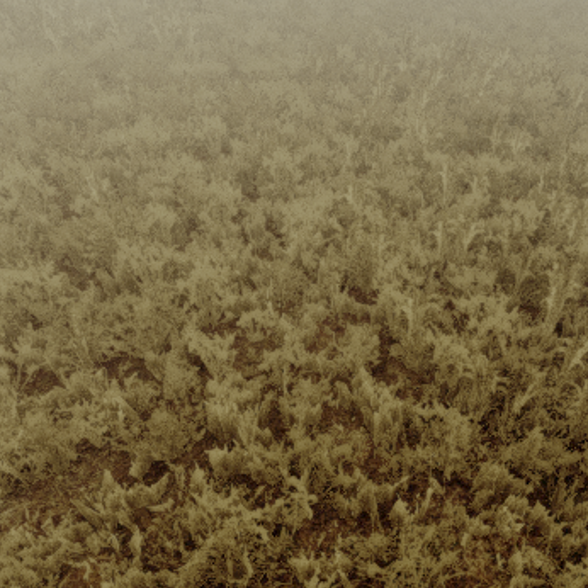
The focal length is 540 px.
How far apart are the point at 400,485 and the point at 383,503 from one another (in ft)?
0.65

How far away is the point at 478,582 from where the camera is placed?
11.6 feet

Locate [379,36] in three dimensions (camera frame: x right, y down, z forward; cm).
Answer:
(177, -501, 1095)

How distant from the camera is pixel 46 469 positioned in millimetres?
4520

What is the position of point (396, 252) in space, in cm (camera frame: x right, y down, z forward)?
(112, -43, 570)

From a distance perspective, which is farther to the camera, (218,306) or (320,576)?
(218,306)

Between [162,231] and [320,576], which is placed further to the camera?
[162,231]

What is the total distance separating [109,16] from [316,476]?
10.9 m

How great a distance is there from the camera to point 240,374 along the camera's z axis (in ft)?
16.2

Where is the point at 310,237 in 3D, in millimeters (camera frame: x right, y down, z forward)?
(230, -627, 6321)

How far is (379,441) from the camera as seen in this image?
449 centimetres

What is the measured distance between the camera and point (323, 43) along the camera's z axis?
451 inches

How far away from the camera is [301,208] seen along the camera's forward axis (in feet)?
21.2

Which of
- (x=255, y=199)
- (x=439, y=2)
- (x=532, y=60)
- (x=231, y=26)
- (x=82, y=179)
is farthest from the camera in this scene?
(x=439, y=2)

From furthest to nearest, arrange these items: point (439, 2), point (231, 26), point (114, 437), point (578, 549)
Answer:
point (439, 2) → point (231, 26) → point (114, 437) → point (578, 549)

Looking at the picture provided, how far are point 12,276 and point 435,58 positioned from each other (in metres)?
8.88

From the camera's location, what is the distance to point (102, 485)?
4.10m

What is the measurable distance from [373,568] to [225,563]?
39.1 inches

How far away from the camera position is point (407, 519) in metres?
3.74

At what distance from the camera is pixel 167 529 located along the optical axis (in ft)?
13.3

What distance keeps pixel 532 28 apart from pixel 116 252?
1134 cm

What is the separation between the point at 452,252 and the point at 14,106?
7008mm

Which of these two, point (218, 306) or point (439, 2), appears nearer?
point (218, 306)
